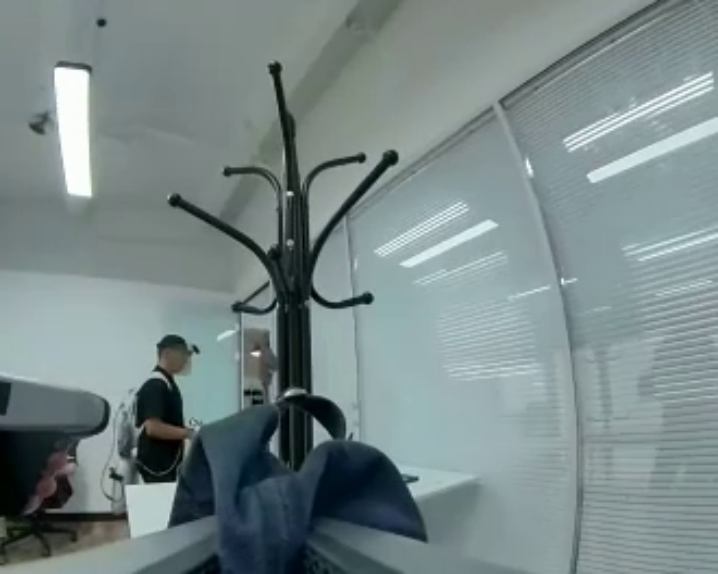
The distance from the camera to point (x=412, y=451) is 1.42 m.
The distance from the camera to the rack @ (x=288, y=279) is 0.48 m.
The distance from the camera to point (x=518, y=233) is 1.24 m.
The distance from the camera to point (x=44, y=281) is 2.34 m.
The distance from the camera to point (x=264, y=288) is 3.05 m.
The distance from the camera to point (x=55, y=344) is 2.24 m.
